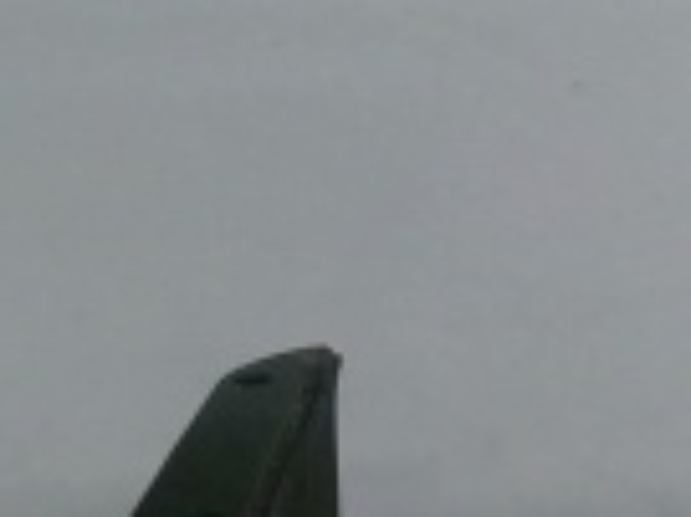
<question>What's the distance to the surface at (335, 284) from the camera position? Roughly is fine.</question>
<answer>About 163 mm.</answer>
<question>What's the distance to the surface at (468, 222) from the camera position? Roughly is fine.</question>
<answer>About 173 mm.</answer>
<question>What's the distance to the surface at (570, 135) from the camera position? Roughly is fine.</question>
<answer>About 188 mm.</answer>
<question>What's the distance to the surface at (473, 84) from the camera position? Roughly is fine.</question>
<answer>About 196 mm.</answer>
<question>What's the distance to the surface at (2, 473) from the camera position? Roughly is fine.</question>
<answer>About 139 mm.</answer>
<question>What's the distance to the surface at (570, 427) from the camera position? Roughly is fine.</question>
<answer>About 146 mm.</answer>
<question>The surface at (273, 483) is how far from the camera? Roughly is fine.</question>
<answer>Somewhere near 79 mm.</answer>
